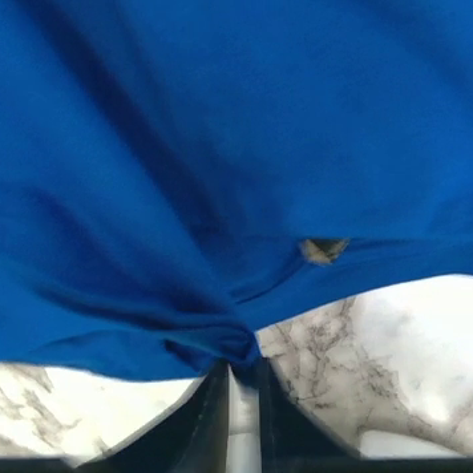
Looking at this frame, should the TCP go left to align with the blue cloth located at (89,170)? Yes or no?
yes

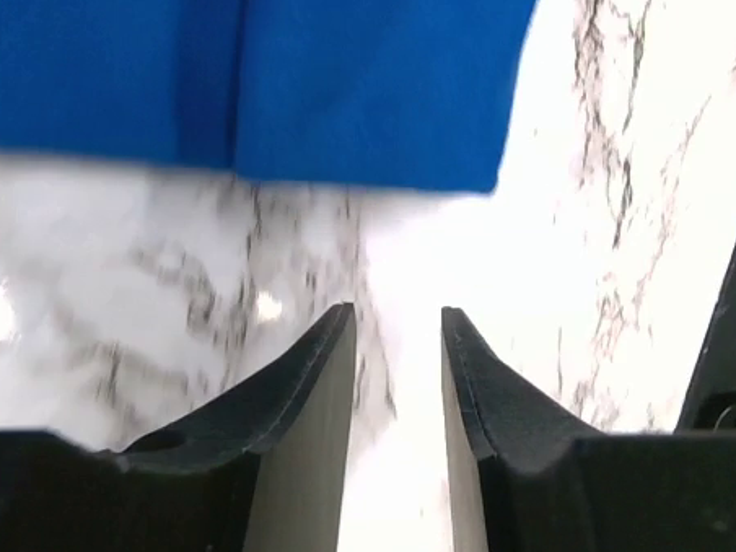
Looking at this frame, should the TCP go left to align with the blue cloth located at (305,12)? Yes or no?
yes

